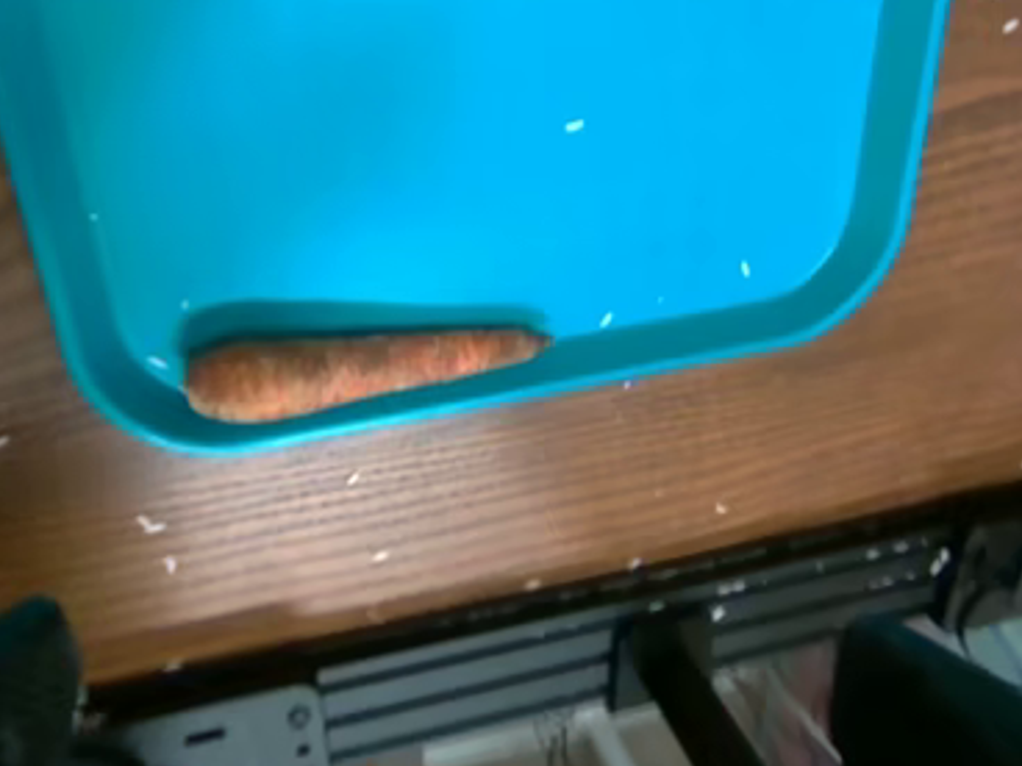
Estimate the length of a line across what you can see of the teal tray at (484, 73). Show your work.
True span ≈ 30.3 cm
Opposite edges: (1, 137), (923, 137)
Span in pixels = 923 - 1 = 922 px
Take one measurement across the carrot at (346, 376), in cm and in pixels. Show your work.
True span ≈ 10.5 cm
Opposite edges: (186, 386), (500, 368)
Span in pixels = √((500 - 186)² + (386 - 368)²) = 315 px
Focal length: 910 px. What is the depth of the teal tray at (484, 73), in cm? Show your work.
Depth = focal length · true span / span in pixels = 910 · 30.3 / 922 = 29.9 cm
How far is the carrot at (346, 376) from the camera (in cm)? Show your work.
Depth = focal length · true span / span in pixels = 910 · 10.5 / 315 = 30.3 cm
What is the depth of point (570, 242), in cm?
32.2
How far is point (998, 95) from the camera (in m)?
0.347
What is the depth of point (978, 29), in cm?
33.2
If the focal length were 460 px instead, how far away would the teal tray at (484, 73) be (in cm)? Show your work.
Depth = focal length · true span / span in pixels = 460 · 30.3 / 922 = 15.1 cm
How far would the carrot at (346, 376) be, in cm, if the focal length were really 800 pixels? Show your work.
Depth = focal length · true span / span in pixels = 800 · 10.5 / 315 = 26.7 cm
